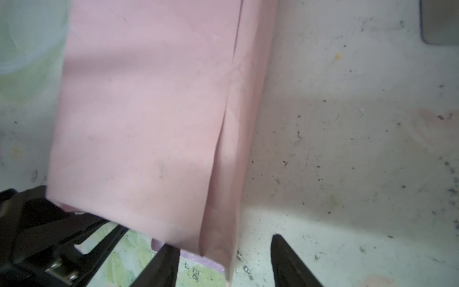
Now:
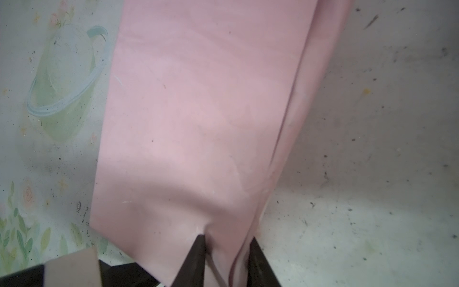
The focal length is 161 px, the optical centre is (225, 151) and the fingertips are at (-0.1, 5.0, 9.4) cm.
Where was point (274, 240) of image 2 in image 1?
[247, 200]
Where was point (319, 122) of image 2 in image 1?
[294, 84]
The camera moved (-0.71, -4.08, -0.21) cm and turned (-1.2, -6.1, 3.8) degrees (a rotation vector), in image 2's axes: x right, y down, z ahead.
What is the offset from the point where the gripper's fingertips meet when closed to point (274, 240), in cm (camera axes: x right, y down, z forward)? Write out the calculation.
Same point in image 1: (247, 200)
Lens distortion: small
Corrected for the turn = (247, 200) rotated by (1.2, 6.1, -3.8) degrees = (268, 195)
Disparity in y = 195 - 240 = -45 px
Pixels from centre = 195 - 151 = 44 px
Depth = (focal length · move down - pixels from centre · move ahead) / disparity = (161 · (-4.08) - 44 · (-0.21)) / (-45) = (-656.88 - (-9.24)) / (-45) = -647.64 / (-45) = 14.4 cm
Right of the camera ≈ 4.4 cm
Down from the camera ≈ 7.4 cm
Offset = (right, down, depth) - fingertips = (4.4, 7.4, 14.4) - (-0.1, 5.0, 9.4) = (4.5, 2.4, 5.0) cm
Between the fingers? no
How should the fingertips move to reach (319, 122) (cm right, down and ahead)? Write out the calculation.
Same point in image 1: (294, 84)
Lens distortion: small
Corrected for the turn = (294, 84) rotated by (1.2, 6.1, -3.8) degrees = (311, 71)
Disparity in y = 71 - 122 = -51 px
Pixels from centre = 71 - 151 = -80 px
Depth = (focal length · move down - pixels from centre · move ahead) / disparity = (161 · (-4.08) - (-80) · (-0.21)) / (-51) = (-656.88 - 16.8) / (-51) = -673.68 / (-51) = 13.2 cm
Right of the camera = (x - centre x) · depth / focal length = (319 - 225) · 13.2 / 161 = 7.7 cm
Down from the camera = (y - centre y) · depth / focal length = (122 - 151) · 13.2 / 161 = -2.4 cm
Offset = (right, down, depth) - fingertips = (7.7, -2.4, 13.2) - (-0.1, 5.0, 9.4) = (7.8, -7.4, 3.8) cm
Between the fingers? no
